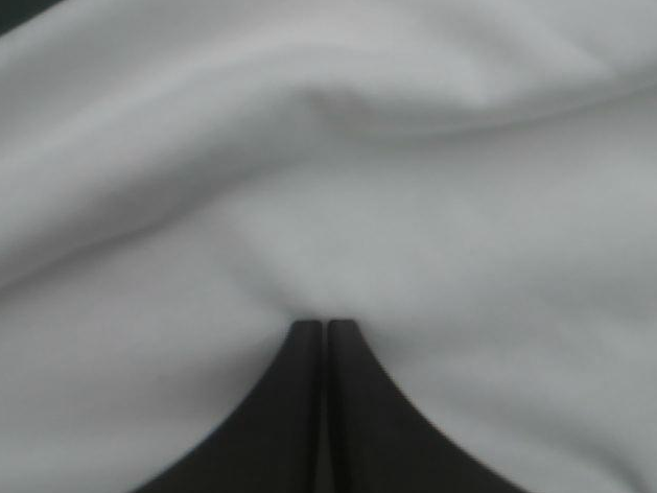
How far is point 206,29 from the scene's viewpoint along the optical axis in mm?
121

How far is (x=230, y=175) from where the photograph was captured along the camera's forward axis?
0.122 meters

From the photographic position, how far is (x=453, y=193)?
0.127 meters

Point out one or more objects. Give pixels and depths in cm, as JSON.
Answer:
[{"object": "T-shirt", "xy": [412, 154], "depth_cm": 12.6}]

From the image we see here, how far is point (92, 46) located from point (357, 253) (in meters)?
0.079

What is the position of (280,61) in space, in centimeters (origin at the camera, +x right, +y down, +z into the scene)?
(-1.1, -4.4, 12.0)

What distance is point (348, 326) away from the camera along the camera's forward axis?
0.113 m

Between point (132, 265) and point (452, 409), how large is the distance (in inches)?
3.32

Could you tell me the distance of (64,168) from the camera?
117 mm

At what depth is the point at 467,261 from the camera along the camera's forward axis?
12.5cm

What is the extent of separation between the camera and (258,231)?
0.123m

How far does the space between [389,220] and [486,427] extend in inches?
2.18

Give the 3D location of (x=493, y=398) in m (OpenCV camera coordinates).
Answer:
(0.040, 0.037, 0.128)

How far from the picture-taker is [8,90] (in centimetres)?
11.8

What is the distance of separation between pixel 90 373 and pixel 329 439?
2.30 inches
